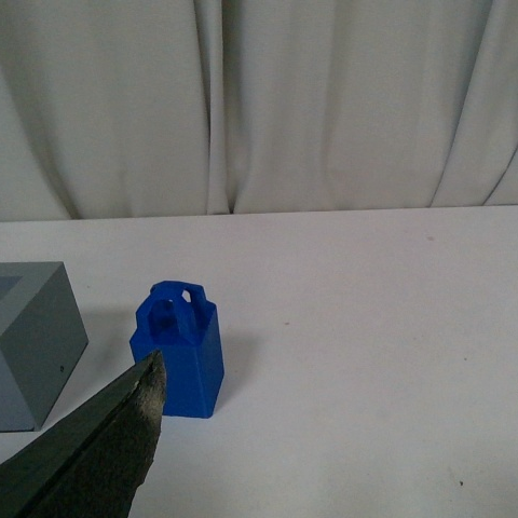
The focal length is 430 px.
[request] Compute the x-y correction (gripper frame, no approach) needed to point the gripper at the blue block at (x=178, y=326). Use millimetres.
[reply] 85 to the left and 98 down
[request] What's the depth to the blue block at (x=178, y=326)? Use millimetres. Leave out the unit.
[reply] 268
